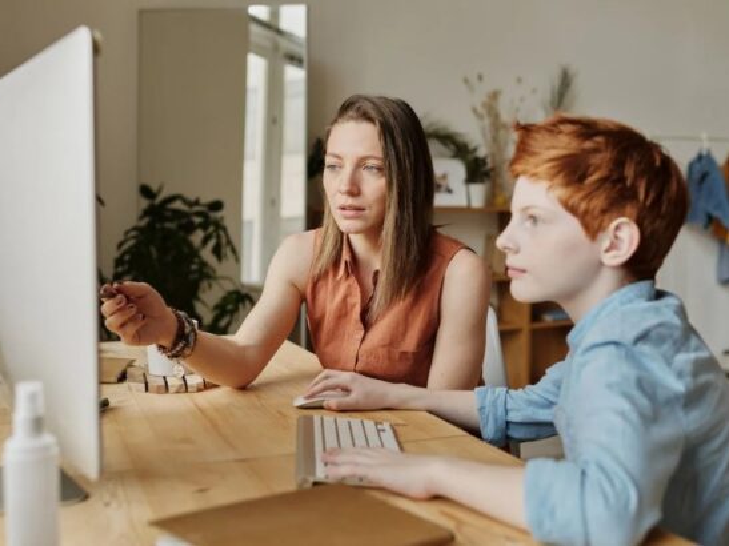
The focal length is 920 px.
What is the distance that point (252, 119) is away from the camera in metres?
4.51

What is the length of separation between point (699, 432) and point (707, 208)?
492 cm

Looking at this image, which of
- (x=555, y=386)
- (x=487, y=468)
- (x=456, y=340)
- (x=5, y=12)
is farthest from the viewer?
(x=5, y=12)

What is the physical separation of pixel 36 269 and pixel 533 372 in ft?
15.1

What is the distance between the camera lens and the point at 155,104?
4498mm

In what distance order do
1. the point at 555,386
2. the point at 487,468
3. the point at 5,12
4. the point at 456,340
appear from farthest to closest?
the point at 5,12 > the point at 456,340 > the point at 555,386 > the point at 487,468

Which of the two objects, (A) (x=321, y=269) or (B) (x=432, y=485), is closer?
(B) (x=432, y=485)

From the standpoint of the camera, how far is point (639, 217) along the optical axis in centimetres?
110

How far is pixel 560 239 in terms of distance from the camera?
1113 millimetres

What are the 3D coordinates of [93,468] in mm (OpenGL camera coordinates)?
(-248, -179, -837)

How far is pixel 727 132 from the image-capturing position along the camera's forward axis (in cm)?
597

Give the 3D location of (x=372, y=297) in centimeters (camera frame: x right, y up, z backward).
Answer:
(2, -5, -188)

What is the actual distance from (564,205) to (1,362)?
70 centimetres

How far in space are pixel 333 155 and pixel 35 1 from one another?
10.2 ft

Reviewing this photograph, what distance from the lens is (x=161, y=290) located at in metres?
4.12

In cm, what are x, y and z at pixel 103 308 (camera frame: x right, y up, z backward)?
(-44, -6, -153)

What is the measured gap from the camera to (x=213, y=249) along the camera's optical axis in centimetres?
429

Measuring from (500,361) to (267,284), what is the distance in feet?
1.85

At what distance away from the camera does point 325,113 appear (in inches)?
191

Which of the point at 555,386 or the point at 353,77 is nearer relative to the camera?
the point at 555,386

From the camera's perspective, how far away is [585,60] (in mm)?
5484

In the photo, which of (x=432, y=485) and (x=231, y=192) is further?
(x=231, y=192)

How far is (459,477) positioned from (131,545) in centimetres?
35
